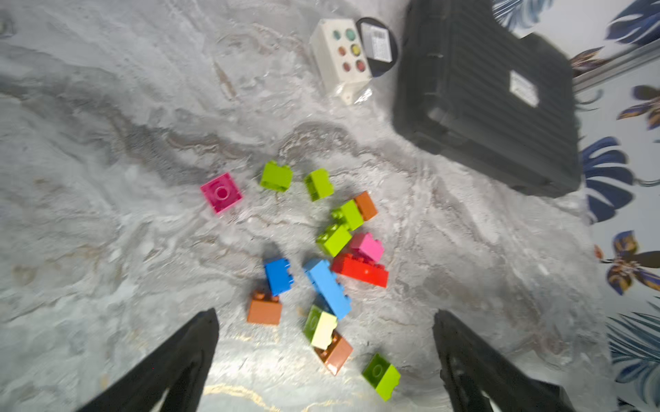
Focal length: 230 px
| gripper opening for the white box near (340, 57) | 0.07 m |
| straight-line distance the white box near (340, 57) to the long red brick near (361, 270) | 0.26 m |
